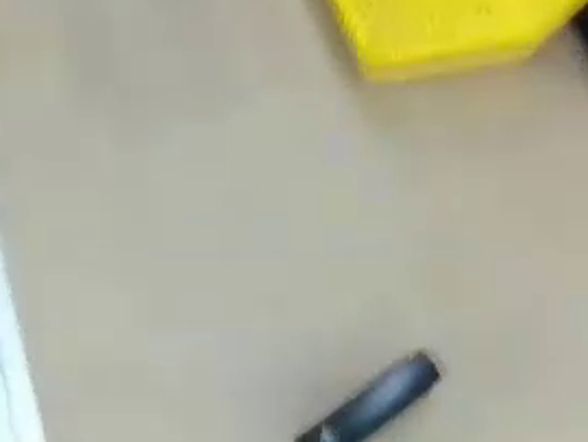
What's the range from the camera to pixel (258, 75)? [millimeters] About 707 mm.
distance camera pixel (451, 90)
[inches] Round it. About 29 in.
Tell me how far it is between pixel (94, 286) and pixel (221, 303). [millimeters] About 101 mm.
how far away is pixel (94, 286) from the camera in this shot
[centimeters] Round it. About 61 cm.
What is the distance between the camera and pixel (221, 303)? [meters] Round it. About 0.62 m.
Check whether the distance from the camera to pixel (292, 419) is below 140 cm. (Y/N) Y.
